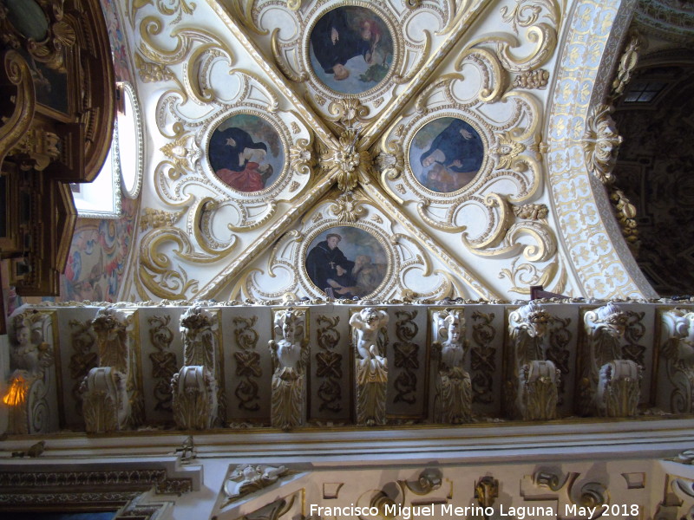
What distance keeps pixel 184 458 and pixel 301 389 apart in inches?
50.3

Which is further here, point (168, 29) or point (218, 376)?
point (168, 29)

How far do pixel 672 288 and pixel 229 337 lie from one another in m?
9.27

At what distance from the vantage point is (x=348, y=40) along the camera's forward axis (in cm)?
988

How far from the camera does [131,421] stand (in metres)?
5.45

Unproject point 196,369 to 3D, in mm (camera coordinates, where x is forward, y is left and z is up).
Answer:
(5258, 1498, -1092)

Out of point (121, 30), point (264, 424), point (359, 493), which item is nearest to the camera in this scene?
point (359, 493)

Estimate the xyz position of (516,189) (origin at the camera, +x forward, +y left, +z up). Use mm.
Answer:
(9797, -3145, 1311)

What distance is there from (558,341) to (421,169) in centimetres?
520

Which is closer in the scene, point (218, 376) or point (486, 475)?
point (486, 475)

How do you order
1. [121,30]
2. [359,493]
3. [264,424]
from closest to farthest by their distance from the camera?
1. [359,493]
2. [264,424]
3. [121,30]

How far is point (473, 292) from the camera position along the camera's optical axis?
9641mm

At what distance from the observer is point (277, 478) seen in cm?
449

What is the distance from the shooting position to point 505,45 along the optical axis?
9.52 metres

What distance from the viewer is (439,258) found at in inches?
392

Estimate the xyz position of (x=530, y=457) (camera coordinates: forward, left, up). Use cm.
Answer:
(480, -167, -179)

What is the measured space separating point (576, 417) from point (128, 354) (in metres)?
4.71

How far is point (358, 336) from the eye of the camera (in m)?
5.53

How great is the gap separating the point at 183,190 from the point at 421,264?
475 centimetres

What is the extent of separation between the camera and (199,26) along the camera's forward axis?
9734 millimetres

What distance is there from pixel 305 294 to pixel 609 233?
5370 millimetres

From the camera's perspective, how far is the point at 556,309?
5.84 metres
